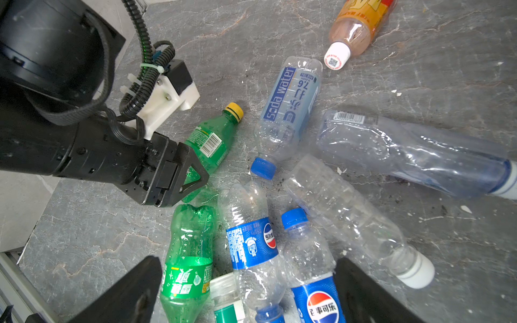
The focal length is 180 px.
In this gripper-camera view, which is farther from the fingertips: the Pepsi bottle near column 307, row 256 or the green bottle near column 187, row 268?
The green bottle

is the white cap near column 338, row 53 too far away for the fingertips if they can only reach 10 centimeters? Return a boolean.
True

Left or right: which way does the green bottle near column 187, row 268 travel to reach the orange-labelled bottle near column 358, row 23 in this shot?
Right

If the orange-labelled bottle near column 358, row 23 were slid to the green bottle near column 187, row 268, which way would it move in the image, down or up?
Down

